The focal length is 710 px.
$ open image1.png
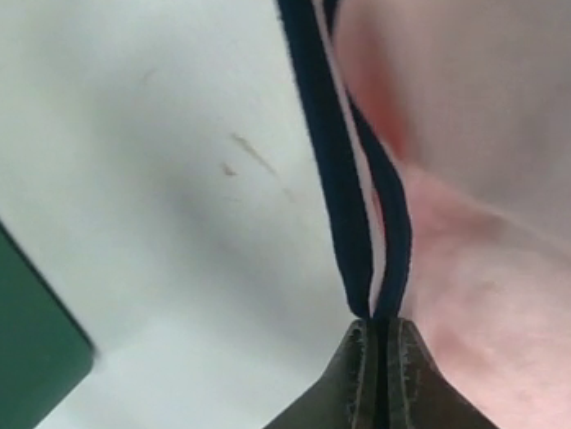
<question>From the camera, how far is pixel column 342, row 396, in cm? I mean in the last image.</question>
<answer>9.7 cm</answer>
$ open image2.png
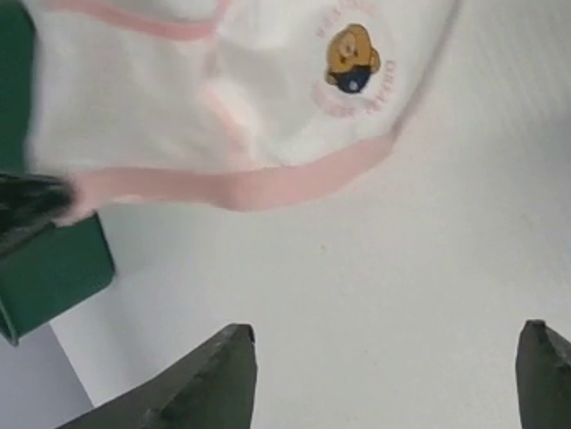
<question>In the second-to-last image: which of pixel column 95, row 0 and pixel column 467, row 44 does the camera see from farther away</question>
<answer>Pixel column 95, row 0</answer>
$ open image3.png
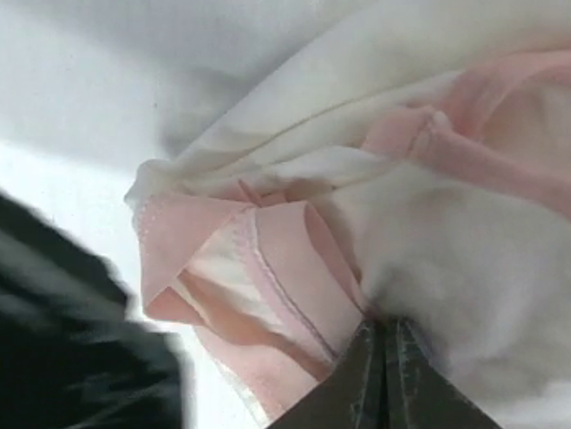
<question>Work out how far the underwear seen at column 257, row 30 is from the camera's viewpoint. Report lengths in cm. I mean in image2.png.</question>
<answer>27.2 cm</answer>
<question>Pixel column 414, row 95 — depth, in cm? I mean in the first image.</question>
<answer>15.4 cm</answer>
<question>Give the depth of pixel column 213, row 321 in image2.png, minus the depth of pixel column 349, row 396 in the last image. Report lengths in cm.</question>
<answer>34.8 cm</answer>
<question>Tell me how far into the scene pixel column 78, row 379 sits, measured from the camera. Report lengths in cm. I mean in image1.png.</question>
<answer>40.7 cm</answer>
